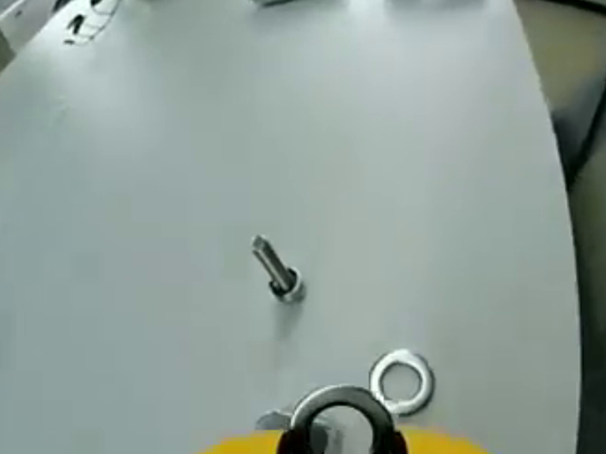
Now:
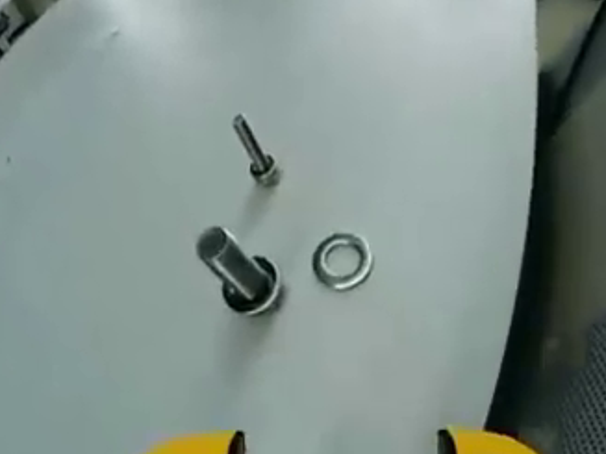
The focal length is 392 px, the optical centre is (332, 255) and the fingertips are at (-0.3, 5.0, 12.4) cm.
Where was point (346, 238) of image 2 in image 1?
[398, 357]
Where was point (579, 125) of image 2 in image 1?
[603, 165]
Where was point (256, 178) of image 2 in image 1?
[279, 297]
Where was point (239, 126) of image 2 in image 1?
[260, 251]
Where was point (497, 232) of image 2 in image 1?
[551, 317]
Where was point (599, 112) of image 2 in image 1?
out of view
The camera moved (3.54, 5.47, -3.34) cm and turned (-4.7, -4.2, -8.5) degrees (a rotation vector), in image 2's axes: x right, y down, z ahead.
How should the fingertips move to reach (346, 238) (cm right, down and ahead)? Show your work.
Match in image 1: (398, 357)
Lens distortion: small
Corrected for the turn = (398, 357) rotated by (4.7, 4.2, 8.5) degrees = (413, 335)
Shift in y = 335 - 238 = 97 px
Pixels from centre = 335 - 255 = 80 px
Depth = (focal length * move down - pixels from centre * move ahead) / shift = (392 * 5.47 - 80 * (-3.34)) / 97 = (2144.24 - (-267.2)) / 97 = 2411.44 / 97 = 24.9 cm
Right of the camera = (x - centre x) * depth / focal length = (346 - 332) * 24.9 / 392 = 0.9 cm
Down from the camera = (y - centre y) * depth / focal length = (238 - 255) * 24.9 / 392 = -1.1 cm
Offset = (right, down, depth) - fingertips = (0.9, -1.1, 24.9) - (-0.3, 5.0, 12.4) = (1.2, -6.1, 12.5) cm
Between the fingers? no
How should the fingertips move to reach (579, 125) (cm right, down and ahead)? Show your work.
Match in image 1: (603, 165)
Lens distortion: too large to triangulate
Estimated depth: about 24.2 cm
Right of the camera: about 18.7 cm
Down from the camera: about -9.8 cm
Offset = (right, down, depth) - fingertips = (18.7, -9.8, 24.2) - (-0.3, 5.0, 12.4) = (19.0, -14.8, 11.8) cm
Between the fingers? no
